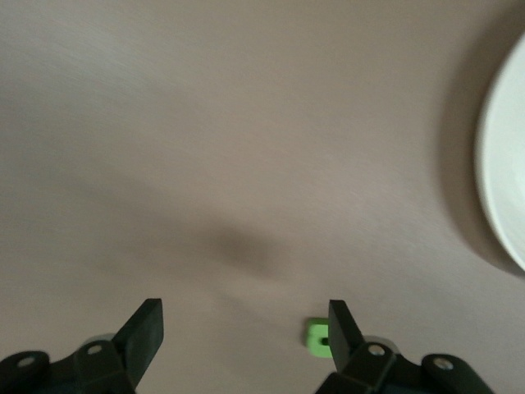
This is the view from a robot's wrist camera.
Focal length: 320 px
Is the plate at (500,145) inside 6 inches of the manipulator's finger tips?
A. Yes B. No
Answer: B.
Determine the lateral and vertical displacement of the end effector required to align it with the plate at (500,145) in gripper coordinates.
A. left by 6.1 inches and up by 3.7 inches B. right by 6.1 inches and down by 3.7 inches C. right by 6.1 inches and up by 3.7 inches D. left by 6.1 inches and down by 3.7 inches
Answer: C.
